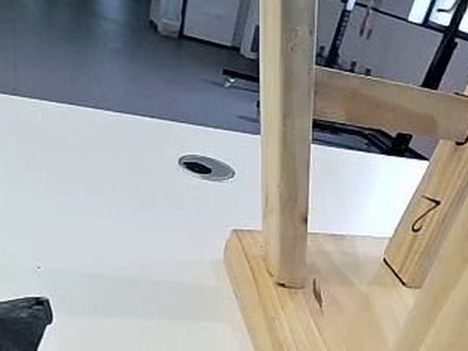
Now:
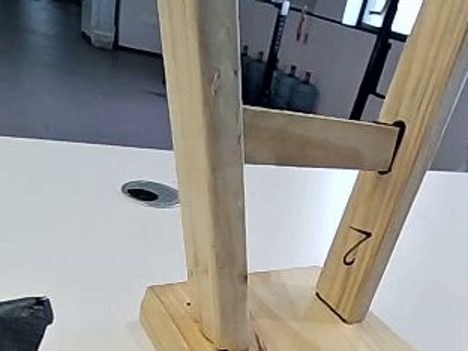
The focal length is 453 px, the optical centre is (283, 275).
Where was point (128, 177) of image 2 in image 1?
[186, 151]
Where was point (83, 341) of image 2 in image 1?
[135, 292]
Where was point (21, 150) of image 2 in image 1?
[90, 119]
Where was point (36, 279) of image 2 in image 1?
[97, 234]
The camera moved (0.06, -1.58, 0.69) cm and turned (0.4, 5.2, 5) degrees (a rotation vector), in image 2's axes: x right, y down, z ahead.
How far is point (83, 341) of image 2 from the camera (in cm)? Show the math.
Same point in image 1: (135, 292)
Lens distortion: small
With the camera's turn undone = (135, 292) rotated by (-0.4, -5.2, -5) degrees = (90, 311)
Shift in y = 311 − 341 = -30 px
Pixels from centre = 311 − 275 = 36 px
Depth = (focal length × move down − pixels from centre × move ahead) ÷ shift = (453 × (-1.58) − 36 × 0.69) ÷ (-30) = (-715.74 − 24.84) ÷ (-30) = -740.58 ÷ (-30) = 24.7 cm
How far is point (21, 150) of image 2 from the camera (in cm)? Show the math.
Same point in image 1: (90, 119)
Lens distortion: small
With the camera's turn undone = (90, 119) rotated by (-0.4, -5.2, -5) degrees = (26, 135)
Shift in y = 135 − 150 = -15 px
Pixels from centre = 135 − 275 = -140 px
Depth = (focal length × move down − pixels from centre × move ahead) ÷ shift = (453 × (-1.58) − (-140) × 0.69) ÷ (-15) = (-715.74 − (-96.6)) ÷ (-15) = -619.14 ÷ (-15) = 41.3 cm
